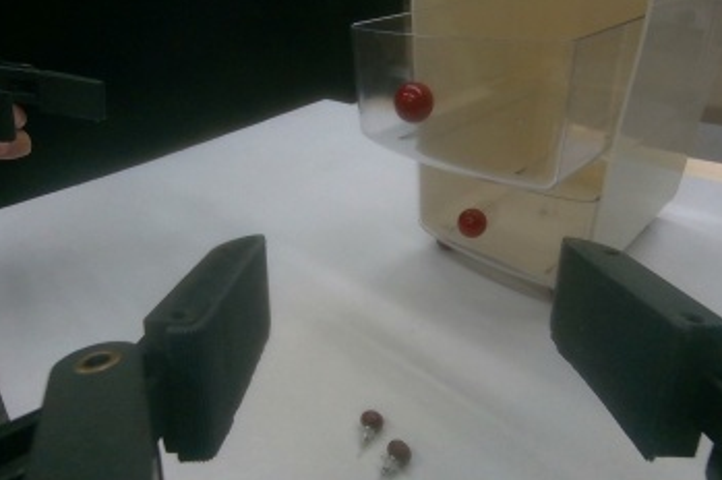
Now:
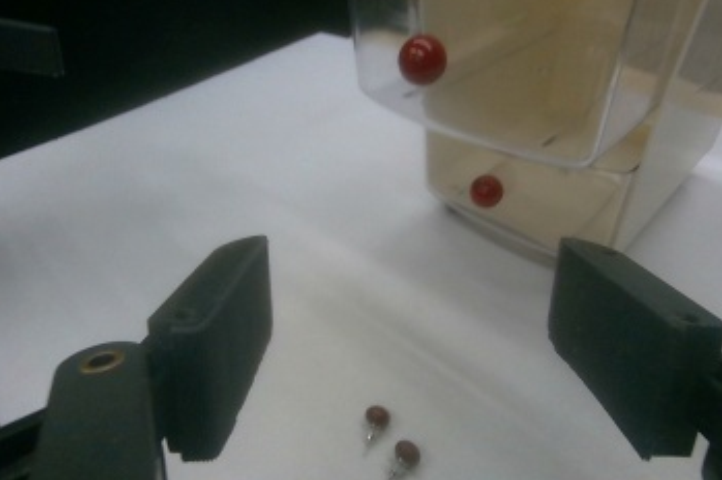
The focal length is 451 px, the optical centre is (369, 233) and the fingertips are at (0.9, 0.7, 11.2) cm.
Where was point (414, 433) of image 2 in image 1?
[407, 435]
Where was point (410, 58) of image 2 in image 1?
[403, 100]
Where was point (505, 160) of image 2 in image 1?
[489, 199]
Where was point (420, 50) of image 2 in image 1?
[412, 94]
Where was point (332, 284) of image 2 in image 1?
[331, 310]
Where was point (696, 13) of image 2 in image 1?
[630, 74]
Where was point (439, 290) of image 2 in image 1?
[432, 315]
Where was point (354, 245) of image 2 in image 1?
[353, 277]
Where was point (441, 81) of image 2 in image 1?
[430, 121]
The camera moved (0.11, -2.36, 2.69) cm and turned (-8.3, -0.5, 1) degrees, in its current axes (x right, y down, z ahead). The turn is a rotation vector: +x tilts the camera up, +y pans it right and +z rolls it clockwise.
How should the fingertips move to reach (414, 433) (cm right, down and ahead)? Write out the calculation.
Same point in image 1: (407, 435)
Lens distortion: small
Corrected for the turn = (407, 435) rotated by (8.3, 0.5, -1) degrees = (412, 360)
Disparity in y = 360 - 433 = -73 px
Pixels from centre = 360 - 233 = 127 px
Depth = (focal length * move down - pixels from centre * move ahead) / disparity = (451 * (-2.36) - 127 * 2.69) / (-73) = (-1064.36 - 341.63) / (-73) = -1405.99 / (-73) = 19.3 cm
Right of the camera = (x - centre x) * depth / focal length = (414 - 369) * 19.3 / 451 = 1.9 cm
Down from the camera = (y - centre y) * depth / focal length = (433 - 233) * 19.3 / 451 = 8.6 cm
From the fingertips = (right, down, depth) - fingertips = (1.9, 8.6, 19.3) - (0.9, 0.7, 11.2) = (1.0, 7.9, 8.1) cm
Between the fingers? no
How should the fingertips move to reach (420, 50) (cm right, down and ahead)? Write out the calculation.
Same point in image 1: (412, 94)
Lens distortion: small
Corrected for the turn = (412, 94) rotated by (8.3, 0.5, -1) degrees = (415, 18)
Disparity in y = 18 - 50 = -32 px
Pixels from centre = 18 - 233 = -215 px
Depth = (focal length * move down - pixels from centre * move ahead) / disparity = (451 * (-2.36) - (-215) * 2.69) / (-32) = (-1064.36 - (-578.35)) / (-32) = -486.01 / (-32) = 15.2 cm
Right of the camera = (x - centre x) * depth / focal length = (420 - 369) * 15.2 / 451 = 1.7 cm
Down from the camera = (y - centre y) * depth / focal length = (50 - 233) * 15.2 / 451 = -6.2 cm
From the fingertips = (right, down, depth) - fingertips = (1.7, -6.2, 15.2) - (0.9, 0.7, 11.2) = (0.8, -6.9, 4.0) cm
Between the fingers? no
